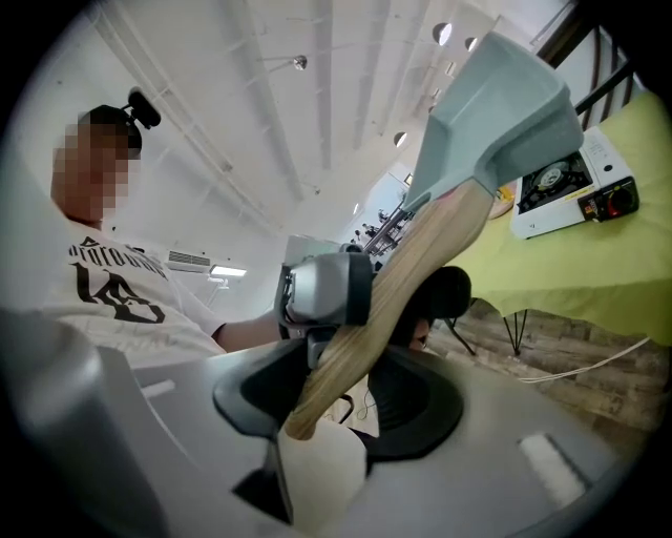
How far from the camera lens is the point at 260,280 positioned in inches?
181.29

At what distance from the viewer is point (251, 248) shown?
412.0 cm

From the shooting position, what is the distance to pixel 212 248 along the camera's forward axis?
285.4cm

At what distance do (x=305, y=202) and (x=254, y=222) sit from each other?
1.895m

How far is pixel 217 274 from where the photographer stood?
2.649m

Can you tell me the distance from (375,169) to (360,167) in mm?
568

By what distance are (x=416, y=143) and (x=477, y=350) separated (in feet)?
25.042

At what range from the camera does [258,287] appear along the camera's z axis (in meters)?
4.587

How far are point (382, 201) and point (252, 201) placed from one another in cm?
496.0

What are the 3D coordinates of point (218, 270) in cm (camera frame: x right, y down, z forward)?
(-228.7, 17.5, 262.2)

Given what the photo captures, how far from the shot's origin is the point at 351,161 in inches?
200.02

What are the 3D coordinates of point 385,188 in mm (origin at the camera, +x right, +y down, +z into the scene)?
(1958, -3022, 6129)

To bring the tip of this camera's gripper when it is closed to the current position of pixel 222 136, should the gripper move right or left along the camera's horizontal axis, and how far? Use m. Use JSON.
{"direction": "left", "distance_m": 1.698}

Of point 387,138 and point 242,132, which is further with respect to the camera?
point 387,138

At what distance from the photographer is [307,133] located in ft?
10.307

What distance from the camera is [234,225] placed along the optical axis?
308.3 centimetres

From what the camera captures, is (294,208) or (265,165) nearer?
(265,165)

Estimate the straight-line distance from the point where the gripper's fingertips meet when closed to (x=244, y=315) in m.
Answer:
5.406

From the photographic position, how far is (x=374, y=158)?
5.222 meters

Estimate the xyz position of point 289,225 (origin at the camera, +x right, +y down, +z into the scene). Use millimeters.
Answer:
(-1564, -1144, 4854)

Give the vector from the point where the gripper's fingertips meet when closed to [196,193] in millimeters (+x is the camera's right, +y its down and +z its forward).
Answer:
(-2194, -1103, 1765)

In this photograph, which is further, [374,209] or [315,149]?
[374,209]

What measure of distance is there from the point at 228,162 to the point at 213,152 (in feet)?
0.953

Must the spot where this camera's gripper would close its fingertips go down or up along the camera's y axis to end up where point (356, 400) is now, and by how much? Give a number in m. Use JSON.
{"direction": "down", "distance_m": 1.513}

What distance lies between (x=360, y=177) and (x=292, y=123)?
10.272 ft

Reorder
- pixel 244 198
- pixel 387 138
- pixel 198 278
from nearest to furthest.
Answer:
pixel 198 278
pixel 244 198
pixel 387 138

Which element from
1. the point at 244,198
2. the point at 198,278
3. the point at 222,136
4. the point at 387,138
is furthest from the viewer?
the point at 387,138
